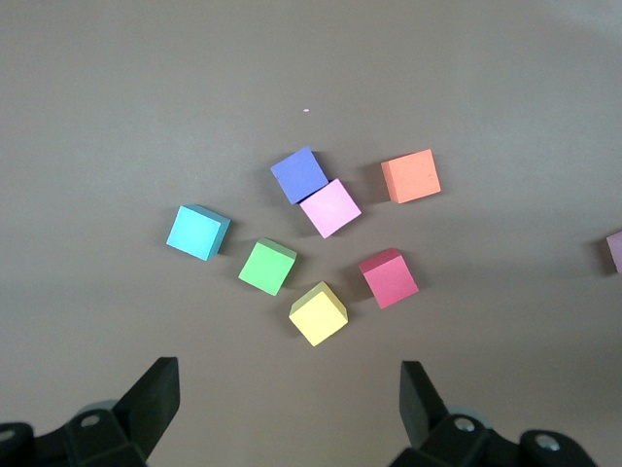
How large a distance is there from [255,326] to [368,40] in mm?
470

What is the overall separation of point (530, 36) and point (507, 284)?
1.227ft

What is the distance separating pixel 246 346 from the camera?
0.613m

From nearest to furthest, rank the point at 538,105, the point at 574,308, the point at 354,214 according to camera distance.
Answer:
the point at 354,214 < the point at 538,105 < the point at 574,308

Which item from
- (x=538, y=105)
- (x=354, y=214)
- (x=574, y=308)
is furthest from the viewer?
(x=574, y=308)

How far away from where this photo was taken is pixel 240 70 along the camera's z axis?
21.82 inches

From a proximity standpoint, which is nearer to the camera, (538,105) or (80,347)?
(538,105)

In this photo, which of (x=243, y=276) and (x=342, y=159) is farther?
(x=342, y=159)

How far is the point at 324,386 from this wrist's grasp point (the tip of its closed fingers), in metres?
0.494

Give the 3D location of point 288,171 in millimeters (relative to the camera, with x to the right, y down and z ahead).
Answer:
(-35, -90, 516)

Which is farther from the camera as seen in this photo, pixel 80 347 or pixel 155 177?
pixel 80 347

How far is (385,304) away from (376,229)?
0.118 metres

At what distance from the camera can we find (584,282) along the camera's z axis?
59.8 centimetres

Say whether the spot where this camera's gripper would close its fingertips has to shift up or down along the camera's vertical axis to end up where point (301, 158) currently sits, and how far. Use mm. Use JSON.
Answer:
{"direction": "up", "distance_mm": 170}

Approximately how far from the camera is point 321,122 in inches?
22.25

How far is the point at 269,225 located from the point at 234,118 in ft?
0.555

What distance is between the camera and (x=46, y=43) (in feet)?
1.800

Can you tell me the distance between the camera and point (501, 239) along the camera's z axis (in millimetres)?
589

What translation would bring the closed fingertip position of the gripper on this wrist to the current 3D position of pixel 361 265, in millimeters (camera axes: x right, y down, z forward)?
(83, -20, 416)

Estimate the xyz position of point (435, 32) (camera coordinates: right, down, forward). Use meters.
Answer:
(0.179, -0.300, 0.548)

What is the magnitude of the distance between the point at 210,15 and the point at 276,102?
15.6 cm

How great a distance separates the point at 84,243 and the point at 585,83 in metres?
0.805

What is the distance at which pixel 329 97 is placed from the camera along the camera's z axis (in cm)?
56.0

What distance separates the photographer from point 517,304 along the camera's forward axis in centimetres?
60.3

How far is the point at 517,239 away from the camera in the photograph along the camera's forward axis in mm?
589

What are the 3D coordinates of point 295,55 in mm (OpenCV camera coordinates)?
(-27, -267, 552)

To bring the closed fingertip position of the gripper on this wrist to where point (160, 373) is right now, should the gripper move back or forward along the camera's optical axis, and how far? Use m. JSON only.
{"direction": "back", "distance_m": 0.030}
